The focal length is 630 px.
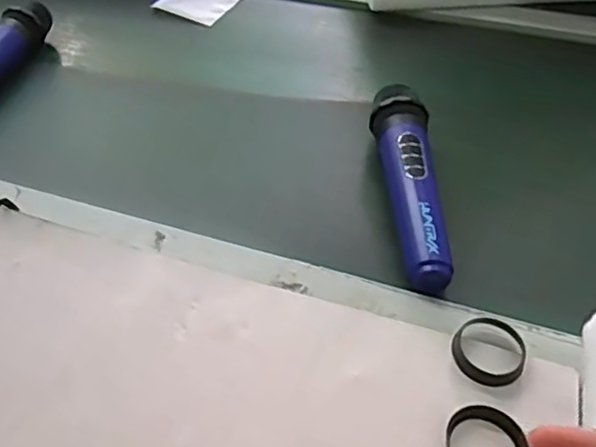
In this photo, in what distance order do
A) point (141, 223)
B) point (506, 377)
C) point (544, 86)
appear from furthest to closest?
point (544, 86), point (141, 223), point (506, 377)

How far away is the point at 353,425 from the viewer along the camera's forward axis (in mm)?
382

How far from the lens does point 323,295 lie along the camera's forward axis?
450mm

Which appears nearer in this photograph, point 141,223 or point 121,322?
point 121,322

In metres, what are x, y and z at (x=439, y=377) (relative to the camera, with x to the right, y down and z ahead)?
(0.086, 0.094, 0.401)

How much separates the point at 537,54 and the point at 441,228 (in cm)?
34.6

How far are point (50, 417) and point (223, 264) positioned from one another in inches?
6.03

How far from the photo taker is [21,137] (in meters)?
0.623

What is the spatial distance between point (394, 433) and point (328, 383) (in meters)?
0.049

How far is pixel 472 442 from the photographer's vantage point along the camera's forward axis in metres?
0.372

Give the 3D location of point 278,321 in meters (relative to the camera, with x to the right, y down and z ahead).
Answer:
(-0.014, 0.066, 0.431)

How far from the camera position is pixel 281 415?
388 millimetres

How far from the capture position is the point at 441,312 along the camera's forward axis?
1.443 feet

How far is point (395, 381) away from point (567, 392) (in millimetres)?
102

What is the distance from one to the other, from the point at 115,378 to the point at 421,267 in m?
0.218

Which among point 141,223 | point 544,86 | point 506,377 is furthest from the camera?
point 544,86

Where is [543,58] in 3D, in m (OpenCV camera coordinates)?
(0.264, -0.179, 0.697)

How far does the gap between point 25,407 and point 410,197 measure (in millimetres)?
303

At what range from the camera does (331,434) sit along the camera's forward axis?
0.379 metres

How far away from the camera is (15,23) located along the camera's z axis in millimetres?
635

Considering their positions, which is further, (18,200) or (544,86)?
(544,86)

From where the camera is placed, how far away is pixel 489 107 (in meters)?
0.661
